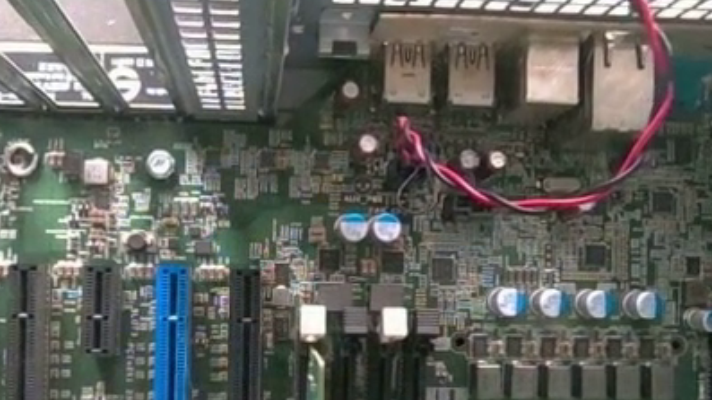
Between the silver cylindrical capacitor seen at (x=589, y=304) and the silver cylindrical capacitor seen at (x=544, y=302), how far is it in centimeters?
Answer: 1.3 centimetres
